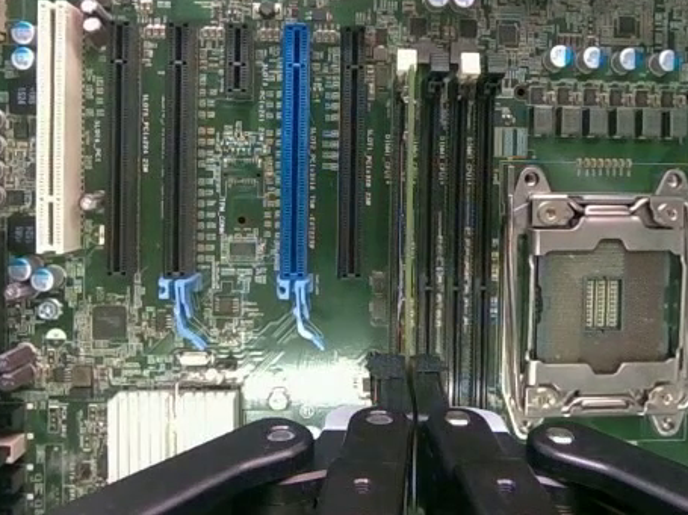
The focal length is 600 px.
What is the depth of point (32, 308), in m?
0.215
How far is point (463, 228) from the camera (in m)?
0.222
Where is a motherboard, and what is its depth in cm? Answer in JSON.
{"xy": [297, 150], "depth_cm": 21.4}
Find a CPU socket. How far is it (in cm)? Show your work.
Position in the image: (602, 307)
Opposite edges: (606, 413), (608, 193)
Apparent span = √((608 - 606)² + (413 - 193)²) = 220 px
Physical span ≈ 8.4 cm
Distance = focal length · physical span / apparent span = 600 · 8.4 / 220 = 22.9 cm
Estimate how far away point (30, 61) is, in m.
0.206
